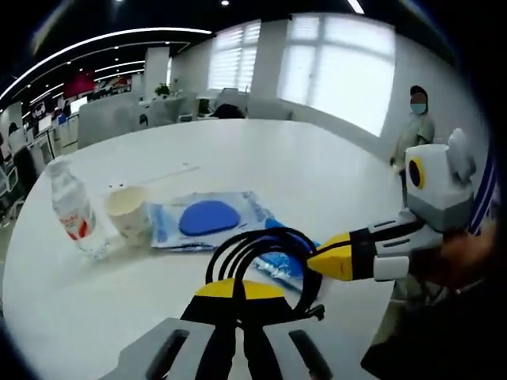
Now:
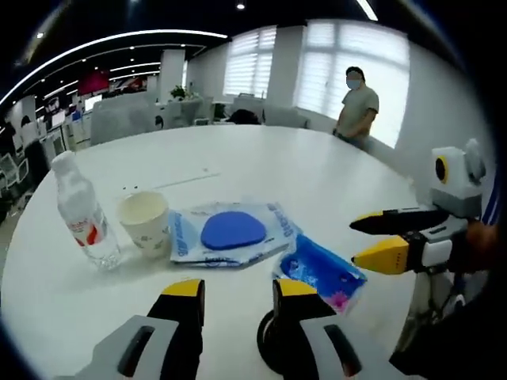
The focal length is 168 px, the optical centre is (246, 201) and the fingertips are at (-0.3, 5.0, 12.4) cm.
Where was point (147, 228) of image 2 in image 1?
[130, 219]
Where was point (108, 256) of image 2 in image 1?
[97, 248]
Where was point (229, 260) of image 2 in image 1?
[204, 245]
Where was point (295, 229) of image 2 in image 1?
[267, 215]
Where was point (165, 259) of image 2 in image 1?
[147, 246]
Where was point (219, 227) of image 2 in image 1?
[195, 215]
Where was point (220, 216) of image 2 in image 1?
[197, 205]
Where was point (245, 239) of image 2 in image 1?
[220, 225]
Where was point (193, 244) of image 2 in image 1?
[172, 232]
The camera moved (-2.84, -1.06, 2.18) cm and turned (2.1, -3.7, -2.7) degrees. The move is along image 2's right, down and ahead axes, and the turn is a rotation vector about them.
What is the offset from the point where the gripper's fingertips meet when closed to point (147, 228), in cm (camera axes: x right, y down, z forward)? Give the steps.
In image 1: (130, 219)
Lens distortion: too large to triangulate
Depth ≈ 18.1 cm
Right of the camera ≈ -12.3 cm
Down from the camera ≈ 3.3 cm
Offset = (right, down, depth) - fingertips = (-12.3, 3.3, 18.1) - (-0.3, 5.0, 12.4) = (-12.0, -1.7, 5.7) cm
Is that point where the fingertips would close? no
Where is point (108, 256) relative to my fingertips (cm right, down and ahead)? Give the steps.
In image 1: (97, 248)
Lens distortion: too large to triangulate
Depth ≈ 19.0 cm
Right of the camera ≈ -22.2 cm
Down from the camera ≈ 8.9 cm
Offset = (right, down, depth) - fingertips = (-22.2, 8.9, 19.0) - (-0.3, 5.0, 12.4) = (-21.9, 3.9, 6.6) cm
Is that point where the fingertips would close? no
